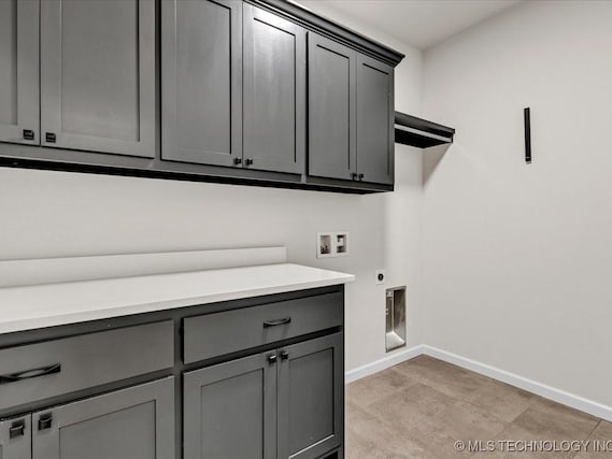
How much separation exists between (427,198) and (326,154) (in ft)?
4.86

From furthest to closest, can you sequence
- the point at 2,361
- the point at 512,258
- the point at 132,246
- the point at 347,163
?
the point at 512,258 > the point at 347,163 > the point at 132,246 > the point at 2,361

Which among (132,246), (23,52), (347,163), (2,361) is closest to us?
(2,361)

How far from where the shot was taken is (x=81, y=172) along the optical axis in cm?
152

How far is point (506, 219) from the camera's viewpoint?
2502mm

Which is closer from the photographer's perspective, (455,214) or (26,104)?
(26,104)

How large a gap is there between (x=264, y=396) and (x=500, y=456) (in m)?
1.29

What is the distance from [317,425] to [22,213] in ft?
5.16

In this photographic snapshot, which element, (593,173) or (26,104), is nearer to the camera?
(26,104)

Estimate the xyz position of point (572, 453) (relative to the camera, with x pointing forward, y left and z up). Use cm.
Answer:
(175, -137, -115)

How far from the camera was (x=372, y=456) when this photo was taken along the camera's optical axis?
174 cm

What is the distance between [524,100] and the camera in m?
2.38

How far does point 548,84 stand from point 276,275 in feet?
7.23

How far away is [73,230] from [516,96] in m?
2.85

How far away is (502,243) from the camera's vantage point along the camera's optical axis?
2.52 m

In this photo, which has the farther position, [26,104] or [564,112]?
[564,112]

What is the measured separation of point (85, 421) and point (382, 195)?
230cm

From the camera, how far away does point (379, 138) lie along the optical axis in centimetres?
217

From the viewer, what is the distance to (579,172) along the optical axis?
2.14m

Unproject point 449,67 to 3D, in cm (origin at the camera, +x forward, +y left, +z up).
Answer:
(286, -120, 136)

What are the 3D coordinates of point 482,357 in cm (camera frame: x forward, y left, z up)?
(266, -138, -100)

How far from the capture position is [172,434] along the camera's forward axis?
1.20 meters

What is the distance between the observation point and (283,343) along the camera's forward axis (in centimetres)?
148
